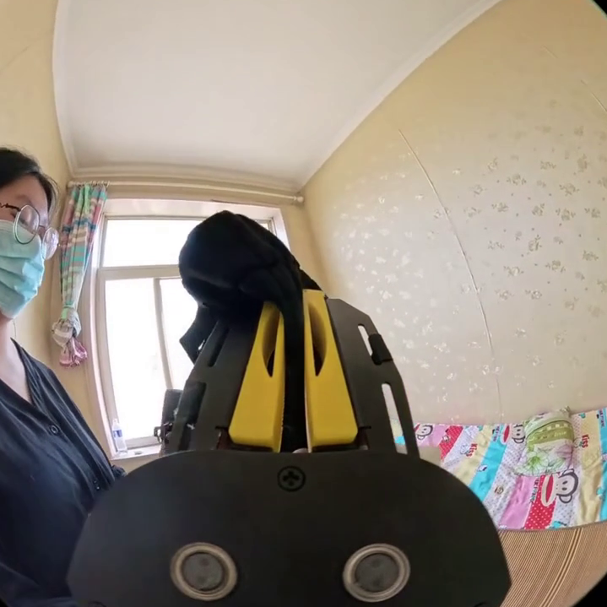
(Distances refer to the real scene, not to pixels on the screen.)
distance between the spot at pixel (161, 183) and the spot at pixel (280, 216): 4 feet.
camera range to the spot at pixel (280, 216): 8 feet.
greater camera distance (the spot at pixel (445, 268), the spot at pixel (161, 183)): The spot at pixel (161, 183).
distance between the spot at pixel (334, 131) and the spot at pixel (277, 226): 4 feet.
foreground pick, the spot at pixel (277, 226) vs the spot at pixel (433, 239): The spot at pixel (433, 239).
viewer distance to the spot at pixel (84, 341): 4 feet.
